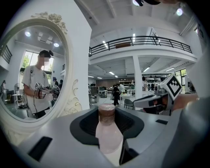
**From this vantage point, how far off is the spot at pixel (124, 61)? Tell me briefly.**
The camera is 2.59 m from the spot at pixel (124, 61).

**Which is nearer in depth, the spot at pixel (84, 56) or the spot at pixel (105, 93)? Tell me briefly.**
The spot at pixel (84, 56), I think.

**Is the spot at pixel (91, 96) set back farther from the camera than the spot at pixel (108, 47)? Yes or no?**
Yes.

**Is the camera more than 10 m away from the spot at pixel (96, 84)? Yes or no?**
No.

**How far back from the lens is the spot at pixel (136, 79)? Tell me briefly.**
The camera is 1.74 m from the spot at pixel (136, 79).

